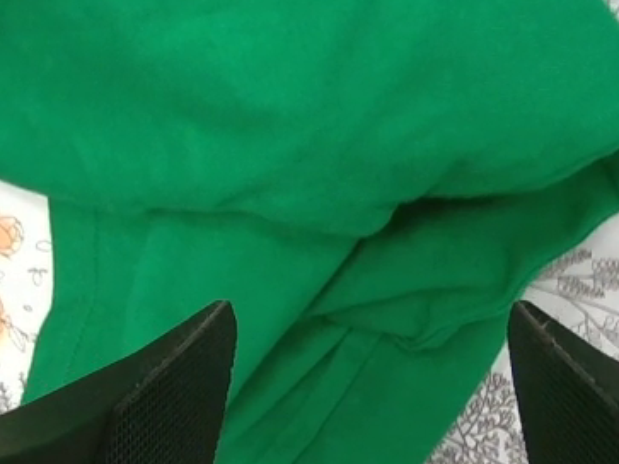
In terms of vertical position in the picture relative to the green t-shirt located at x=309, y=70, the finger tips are further down.
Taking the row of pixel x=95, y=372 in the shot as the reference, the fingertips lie above it.
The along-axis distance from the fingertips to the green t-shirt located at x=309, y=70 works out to 5.4 cm.
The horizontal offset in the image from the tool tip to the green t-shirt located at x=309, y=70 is 1.5 cm to the left.
